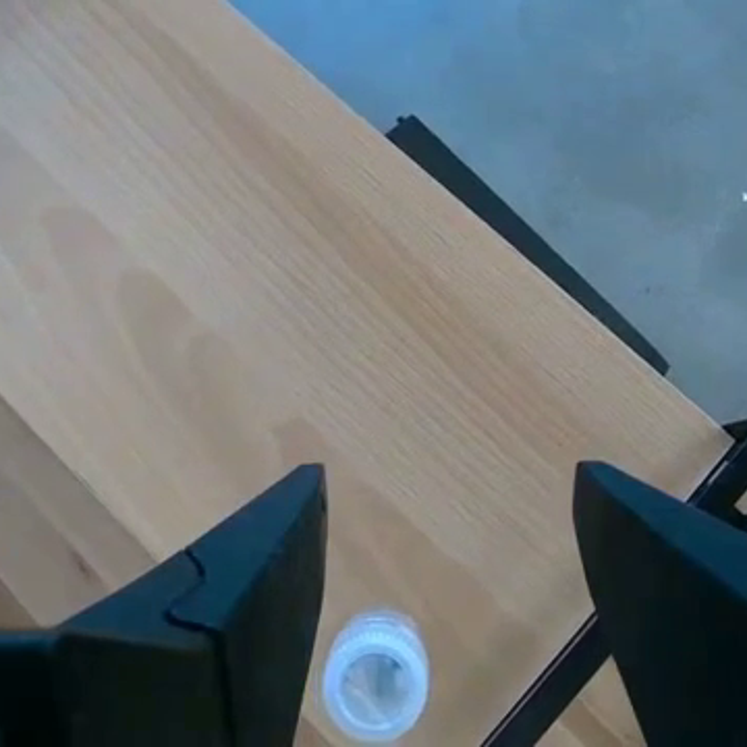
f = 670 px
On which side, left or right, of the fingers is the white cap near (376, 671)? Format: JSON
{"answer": "left"}

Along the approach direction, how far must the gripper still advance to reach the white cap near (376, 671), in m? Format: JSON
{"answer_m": 0.061}

